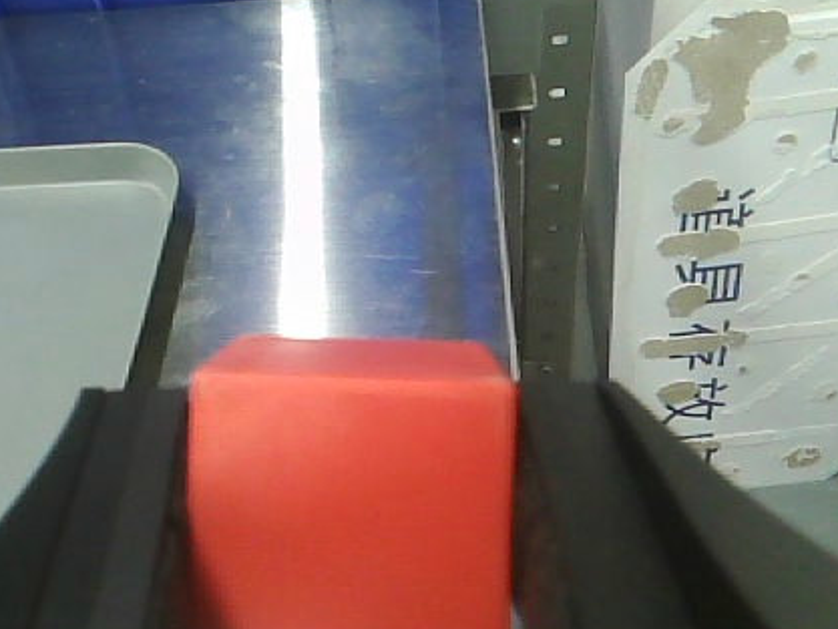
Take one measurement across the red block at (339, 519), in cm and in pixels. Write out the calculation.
True span ≈ 3.1 cm
Endpoints: (189, 517), (508, 522)
Span in the image = √((508 − 189)² + (522 − 517)²) = 319 px
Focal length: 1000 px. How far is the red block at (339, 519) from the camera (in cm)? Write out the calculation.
Depth = focal length × true span / span in the image = 1000 × 3.1 / 319 = 9.7 cm
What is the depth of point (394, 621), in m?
0.10
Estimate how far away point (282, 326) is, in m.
0.39
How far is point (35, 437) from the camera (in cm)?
36.7
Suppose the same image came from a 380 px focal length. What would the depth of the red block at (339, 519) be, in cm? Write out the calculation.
Depth = focal length × true span / span in the image = 380 × 3.1 / 319 = 3.7 cm
